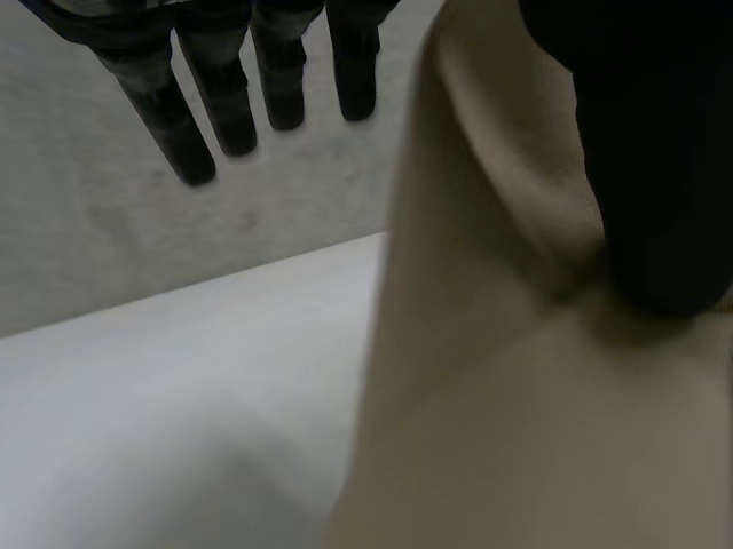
Question: Point <251, 280> — depth?
Answer: 60.3 cm.

Question: distance camera point <64, 42>
Answer: 49.2 cm.

Question: how far away is point <100, 359> from the camera in this shot
Answer: 39.0 cm.

Question: What is the true 3D distance from point <151, 324> to point <251, 280>?
Answer: 15.6 cm.

